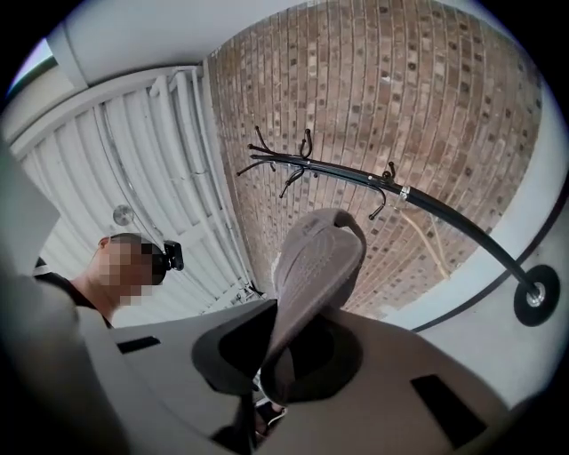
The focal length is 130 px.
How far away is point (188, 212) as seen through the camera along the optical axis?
162.5 centimetres

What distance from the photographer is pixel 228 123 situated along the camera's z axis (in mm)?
983

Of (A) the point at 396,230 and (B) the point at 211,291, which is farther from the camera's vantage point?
(B) the point at 211,291

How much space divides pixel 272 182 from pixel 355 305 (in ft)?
5.070

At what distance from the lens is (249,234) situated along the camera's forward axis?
1.923 metres

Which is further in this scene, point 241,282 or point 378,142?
point 241,282

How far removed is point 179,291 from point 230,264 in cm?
108.7

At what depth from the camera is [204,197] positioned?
1.539 metres

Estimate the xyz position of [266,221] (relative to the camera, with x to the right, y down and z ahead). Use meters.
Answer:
(-0.168, -0.123, 1.468)

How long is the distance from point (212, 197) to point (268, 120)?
1079mm

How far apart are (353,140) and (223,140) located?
4.009 feet

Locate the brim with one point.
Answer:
(311, 267)

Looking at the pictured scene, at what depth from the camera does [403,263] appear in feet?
2.362

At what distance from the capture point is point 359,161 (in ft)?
1.991

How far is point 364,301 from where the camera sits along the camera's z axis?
1171mm

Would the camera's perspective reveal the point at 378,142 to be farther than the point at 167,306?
No

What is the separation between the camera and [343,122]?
0.536m

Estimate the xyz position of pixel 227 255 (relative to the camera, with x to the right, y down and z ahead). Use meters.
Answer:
(-0.974, 0.404, 2.300)
